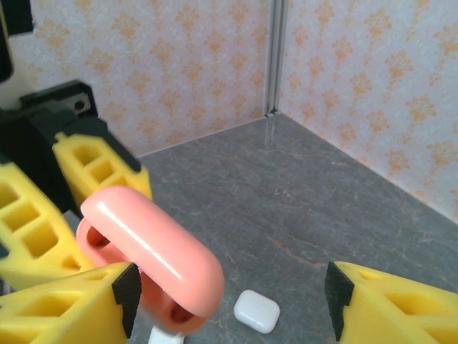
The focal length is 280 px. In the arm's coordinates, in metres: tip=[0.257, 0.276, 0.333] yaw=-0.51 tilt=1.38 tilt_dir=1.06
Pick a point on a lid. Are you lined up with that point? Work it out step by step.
Lid: pixel (154, 244)
Where the gripper would land if lowered vertically: (233, 285)
Error right in the image ≈ -0.027 m
Error up in the image ≈ 0.007 m
Image right, in the arm's axes = (cos(yaw), sin(yaw)) = (cos(-0.51), sin(-0.51)) = (0.873, -0.488)
Image up, in the arm's axes = (-sin(yaw), cos(yaw)) = (0.488, 0.873)
Move = error right × image right + error up × image up = -0.027 × (0.873, -0.488) + 0.007 × (0.488, 0.873) = (-0.020, 0.019) m
Target = tip + move = (0.257, 0.276) + (-0.020, 0.019) = (0.237, 0.295) m
Distance to move = √((-0.020)² + 0.019²) = 0.028 m
Lined up (within 0.02 m)? 0.028 ≥ 0.02, so no
